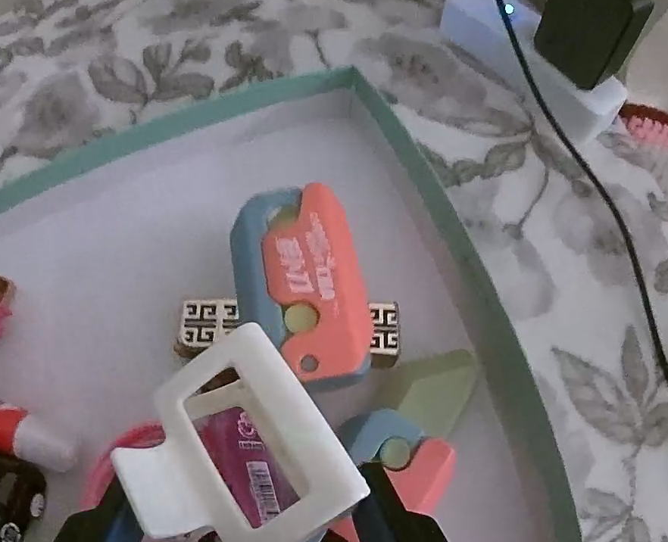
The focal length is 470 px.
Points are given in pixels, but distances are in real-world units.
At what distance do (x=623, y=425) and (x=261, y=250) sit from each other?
0.167 metres

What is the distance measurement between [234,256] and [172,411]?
0.217 feet

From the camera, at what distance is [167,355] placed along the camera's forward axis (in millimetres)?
170

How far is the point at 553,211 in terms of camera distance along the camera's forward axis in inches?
8.29

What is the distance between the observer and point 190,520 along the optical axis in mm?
87

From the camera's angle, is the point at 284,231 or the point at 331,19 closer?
the point at 284,231

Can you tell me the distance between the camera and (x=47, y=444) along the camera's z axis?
0.138 m

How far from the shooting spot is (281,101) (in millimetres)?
207

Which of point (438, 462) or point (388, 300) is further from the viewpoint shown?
point (388, 300)

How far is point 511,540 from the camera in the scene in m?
0.144

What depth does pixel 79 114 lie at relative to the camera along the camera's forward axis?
0.227 m

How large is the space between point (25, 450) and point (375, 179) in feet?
0.604

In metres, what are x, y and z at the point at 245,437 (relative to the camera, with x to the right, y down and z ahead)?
(-0.024, 0.046, 0.121)

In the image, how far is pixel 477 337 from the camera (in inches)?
6.78

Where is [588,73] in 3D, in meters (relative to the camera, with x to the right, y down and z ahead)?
(0.136, -0.107, 0.203)

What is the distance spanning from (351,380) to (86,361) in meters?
0.108

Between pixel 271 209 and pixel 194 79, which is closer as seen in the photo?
pixel 271 209

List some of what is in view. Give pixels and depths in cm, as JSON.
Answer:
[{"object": "coral cases", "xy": [313, 277], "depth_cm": 14.6}, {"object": "pink tube", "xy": [249, 465], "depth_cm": 11.7}]
